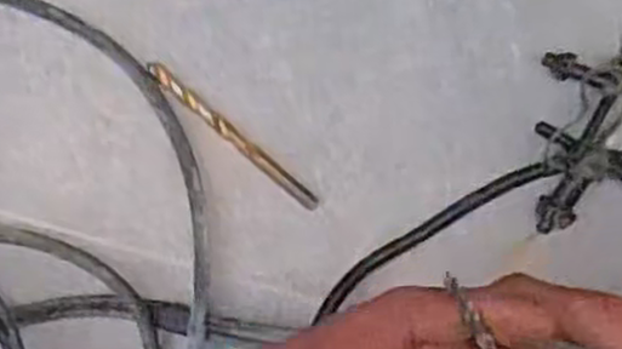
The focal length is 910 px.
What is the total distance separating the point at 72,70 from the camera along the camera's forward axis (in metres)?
0.403

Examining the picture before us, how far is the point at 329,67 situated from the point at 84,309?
0.157 meters

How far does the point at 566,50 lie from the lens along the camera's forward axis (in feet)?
1.282

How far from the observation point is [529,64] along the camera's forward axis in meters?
0.393

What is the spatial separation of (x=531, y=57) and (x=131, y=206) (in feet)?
0.612

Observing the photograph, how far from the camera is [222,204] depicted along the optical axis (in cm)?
39.9

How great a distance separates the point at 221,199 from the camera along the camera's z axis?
15.72 inches

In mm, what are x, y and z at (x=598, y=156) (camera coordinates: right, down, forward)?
(115, -7, 377)

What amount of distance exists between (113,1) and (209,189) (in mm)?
95

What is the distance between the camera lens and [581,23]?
390mm

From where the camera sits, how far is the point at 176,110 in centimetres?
39.7

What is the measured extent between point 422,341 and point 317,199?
0.478ft

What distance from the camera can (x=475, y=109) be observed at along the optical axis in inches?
15.59

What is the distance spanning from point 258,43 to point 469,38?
0.090m

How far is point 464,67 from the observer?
1.294ft

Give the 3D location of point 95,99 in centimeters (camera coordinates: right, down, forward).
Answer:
(-9.8, -3.4, 40.5)

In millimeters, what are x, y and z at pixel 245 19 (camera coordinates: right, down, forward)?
(-29, -68, 396)

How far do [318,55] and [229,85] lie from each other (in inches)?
1.61
